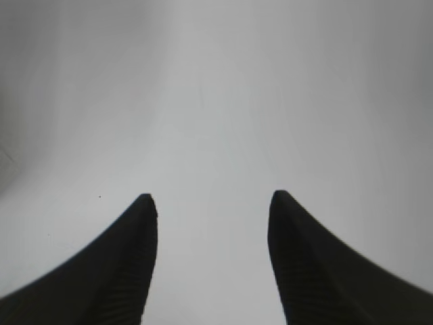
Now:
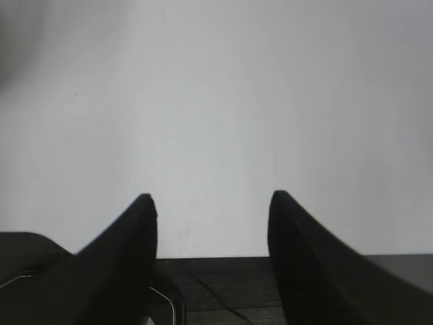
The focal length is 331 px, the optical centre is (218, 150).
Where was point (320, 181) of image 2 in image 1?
hidden
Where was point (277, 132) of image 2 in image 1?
hidden
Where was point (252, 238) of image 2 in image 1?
out of view
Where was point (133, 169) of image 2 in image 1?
[163, 281]
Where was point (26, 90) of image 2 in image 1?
[39, 189]
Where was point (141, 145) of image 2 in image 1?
[171, 256]
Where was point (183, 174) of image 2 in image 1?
[217, 288]
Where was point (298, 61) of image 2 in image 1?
[363, 167]
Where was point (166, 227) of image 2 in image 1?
out of view
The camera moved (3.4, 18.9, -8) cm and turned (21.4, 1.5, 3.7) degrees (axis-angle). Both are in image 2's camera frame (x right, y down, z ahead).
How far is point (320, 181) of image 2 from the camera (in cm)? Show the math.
Match in image 1: hidden, so can't triangulate
Depth by eye ≈ 30.2 cm
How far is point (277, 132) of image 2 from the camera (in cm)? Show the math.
Match in image 1: hidden, so can't triangulate
Depth by eye ≈ 31.0 cm
